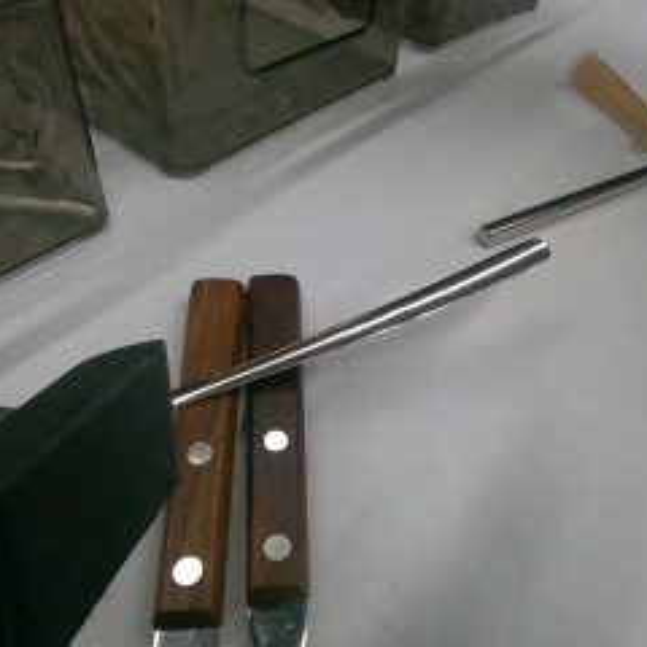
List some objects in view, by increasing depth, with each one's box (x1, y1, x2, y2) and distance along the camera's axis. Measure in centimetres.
1. wooden handle utensil: [154, 280, 245, 631]; 12.4 cm
2. clear gray plastic bin: [62, 0, 404, 175]; 20.2 cm

